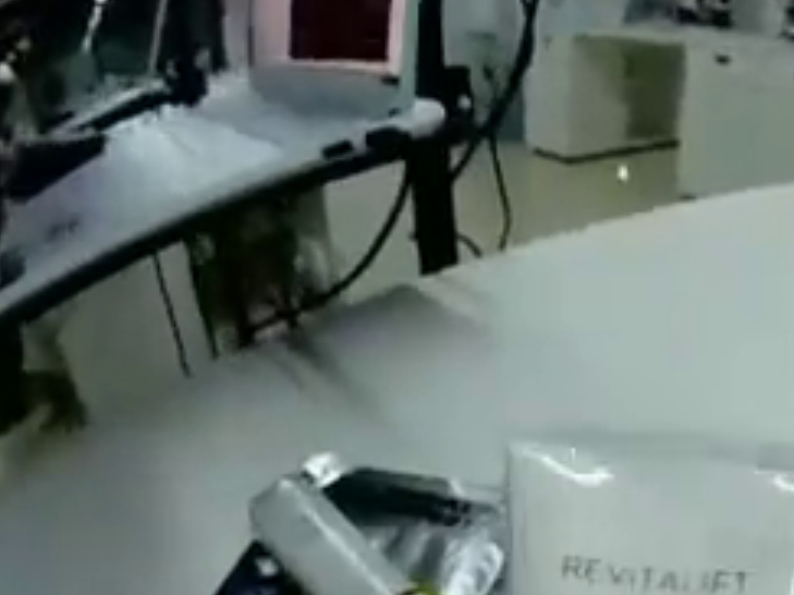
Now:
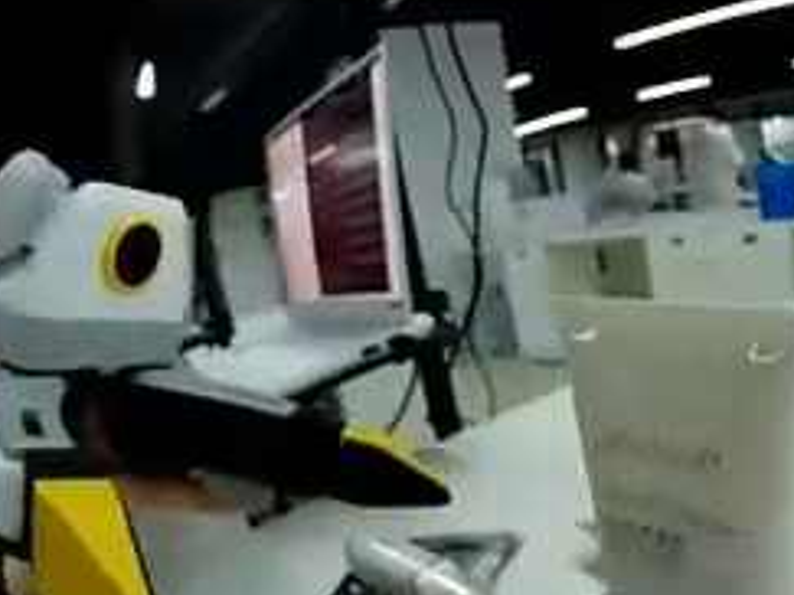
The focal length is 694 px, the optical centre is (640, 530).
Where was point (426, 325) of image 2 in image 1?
[432, 117]
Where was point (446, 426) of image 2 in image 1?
[438, 257]
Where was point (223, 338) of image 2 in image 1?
[190, 97]
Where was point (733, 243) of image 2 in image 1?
[786, 76]
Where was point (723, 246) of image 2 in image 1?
[774, 76]
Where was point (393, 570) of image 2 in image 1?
[331, 585]
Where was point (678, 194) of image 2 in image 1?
[718, 11]
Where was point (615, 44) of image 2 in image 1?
out of view
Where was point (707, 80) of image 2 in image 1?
out of view
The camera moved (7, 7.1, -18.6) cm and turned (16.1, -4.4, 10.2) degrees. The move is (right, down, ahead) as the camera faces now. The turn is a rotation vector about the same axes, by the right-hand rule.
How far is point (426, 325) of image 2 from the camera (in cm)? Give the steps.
In image 1: (432, 117)
Lens distortion: too large to triangulate
Estimated depth ~ 55.5 cm
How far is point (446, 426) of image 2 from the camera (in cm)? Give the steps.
In image 1: (438, 257)
Lens distortion: too large to triangulate
Estimated depth ~ 77.3 cm
